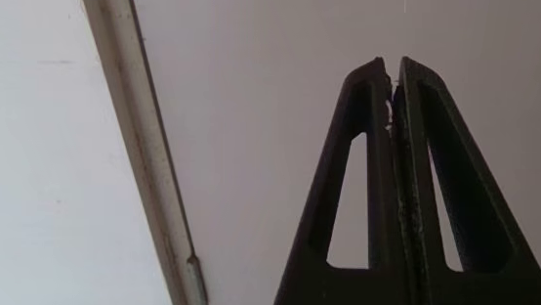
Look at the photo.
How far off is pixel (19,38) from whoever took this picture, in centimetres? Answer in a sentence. The camera is separated from pixel (19,38) by 63.6 cm.
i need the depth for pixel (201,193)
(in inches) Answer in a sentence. In this image, the depth of pixel (201,193) is roughly 31.4 in.
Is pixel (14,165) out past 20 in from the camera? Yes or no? Yes
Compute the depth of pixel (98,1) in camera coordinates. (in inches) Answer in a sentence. The range from the camera to pixel (98,1) is 24.4 in.
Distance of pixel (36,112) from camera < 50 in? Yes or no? Yes
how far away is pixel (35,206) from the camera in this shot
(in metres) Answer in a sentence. The camera is separated from pixel (35,206) by 0.802 m.
